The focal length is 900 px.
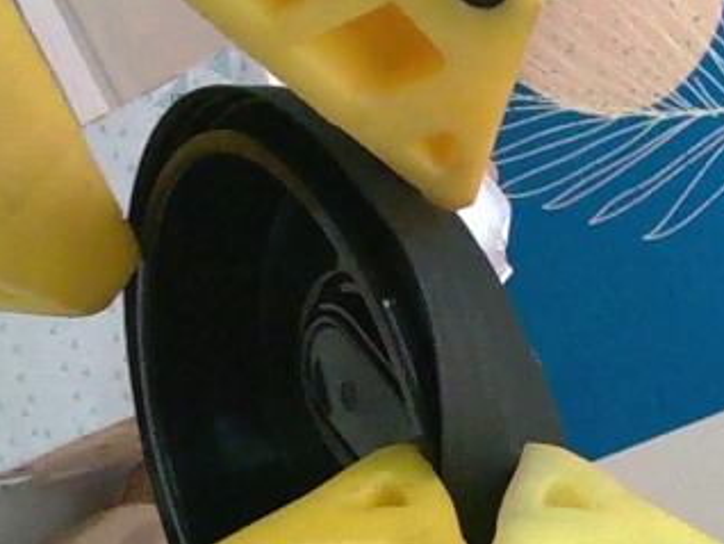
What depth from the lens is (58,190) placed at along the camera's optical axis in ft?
0.45

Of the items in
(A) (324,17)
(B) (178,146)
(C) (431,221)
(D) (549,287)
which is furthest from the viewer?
(D) (549,287)

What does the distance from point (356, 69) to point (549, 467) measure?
0.138 feet

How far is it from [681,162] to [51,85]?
52.5cm

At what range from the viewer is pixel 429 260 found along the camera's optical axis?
0.09m

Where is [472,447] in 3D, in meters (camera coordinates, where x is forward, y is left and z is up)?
(0.086, -0.011, -0.016)

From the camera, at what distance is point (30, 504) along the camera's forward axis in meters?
0.49

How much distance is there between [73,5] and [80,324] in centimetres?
45.2

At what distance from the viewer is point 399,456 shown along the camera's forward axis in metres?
0.09

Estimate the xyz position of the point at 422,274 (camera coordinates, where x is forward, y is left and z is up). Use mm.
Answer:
(89, -6, 0)

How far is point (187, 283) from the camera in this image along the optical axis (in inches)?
5.90

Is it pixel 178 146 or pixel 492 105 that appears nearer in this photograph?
pixel 492 105

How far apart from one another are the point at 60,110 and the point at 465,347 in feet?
0.28

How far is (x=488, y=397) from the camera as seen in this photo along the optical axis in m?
0.09

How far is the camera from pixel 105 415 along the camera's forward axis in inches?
13.87

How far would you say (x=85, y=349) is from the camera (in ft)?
1.16

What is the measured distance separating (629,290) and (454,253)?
22.07 inches

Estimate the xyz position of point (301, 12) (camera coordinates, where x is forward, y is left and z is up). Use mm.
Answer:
(71, 5, 21)

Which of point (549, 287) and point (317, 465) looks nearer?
point (317, 465)

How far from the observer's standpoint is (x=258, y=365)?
0.510 feet

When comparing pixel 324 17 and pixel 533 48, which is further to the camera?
pixel 533 48

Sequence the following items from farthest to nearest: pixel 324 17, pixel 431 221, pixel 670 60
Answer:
pixel 670 60, pixel 431 221, pixel 324 17

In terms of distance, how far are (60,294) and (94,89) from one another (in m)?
0.60
